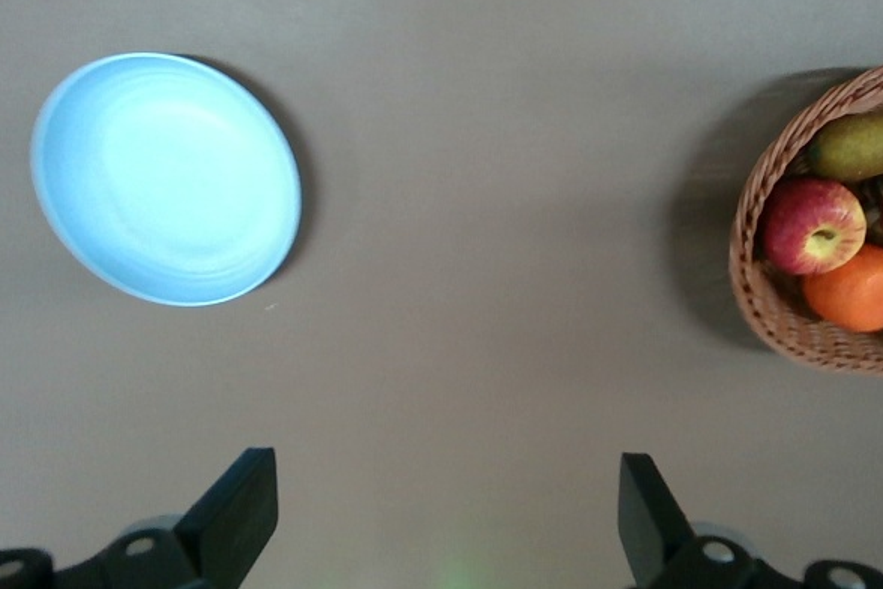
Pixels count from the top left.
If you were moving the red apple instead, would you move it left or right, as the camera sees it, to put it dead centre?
left
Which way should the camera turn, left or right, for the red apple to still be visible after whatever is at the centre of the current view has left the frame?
right
